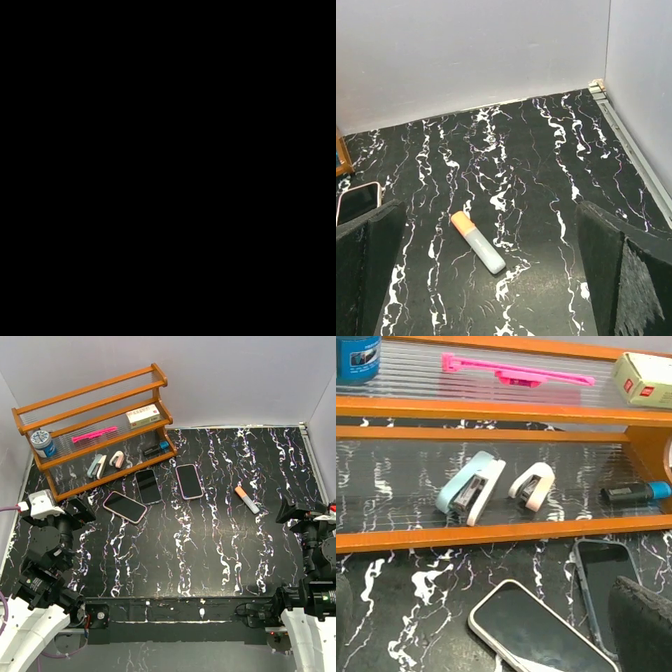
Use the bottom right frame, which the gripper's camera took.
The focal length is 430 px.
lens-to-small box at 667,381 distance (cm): 48
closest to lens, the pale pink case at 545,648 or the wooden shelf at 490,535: pale pink case
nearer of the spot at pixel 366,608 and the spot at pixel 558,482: spot at pixel 366,608
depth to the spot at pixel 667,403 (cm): 50
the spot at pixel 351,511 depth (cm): 47
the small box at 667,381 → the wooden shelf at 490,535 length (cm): 25
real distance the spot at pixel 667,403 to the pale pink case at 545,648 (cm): 30
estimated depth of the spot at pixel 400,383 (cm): 40
